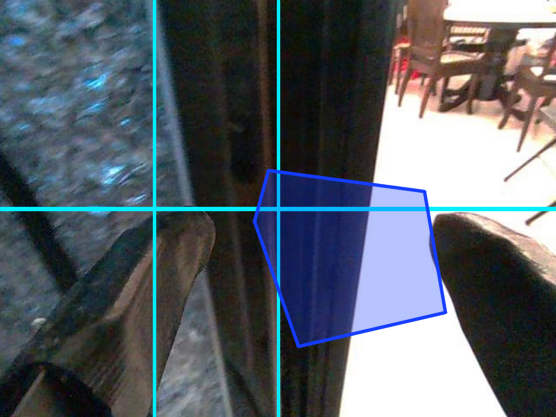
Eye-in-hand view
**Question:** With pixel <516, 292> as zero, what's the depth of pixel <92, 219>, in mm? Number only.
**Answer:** 57

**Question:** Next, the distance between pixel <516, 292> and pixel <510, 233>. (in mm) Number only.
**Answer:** 15

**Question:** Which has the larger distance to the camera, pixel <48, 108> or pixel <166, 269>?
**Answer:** pixel <48, 108>

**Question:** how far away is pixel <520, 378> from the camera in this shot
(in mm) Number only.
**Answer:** 66

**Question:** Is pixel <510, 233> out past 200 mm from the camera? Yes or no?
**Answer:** no

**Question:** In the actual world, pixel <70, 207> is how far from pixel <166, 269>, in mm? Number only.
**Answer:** 69

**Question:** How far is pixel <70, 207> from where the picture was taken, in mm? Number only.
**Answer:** 119

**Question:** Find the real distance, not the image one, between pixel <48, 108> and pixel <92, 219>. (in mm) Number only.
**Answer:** 40

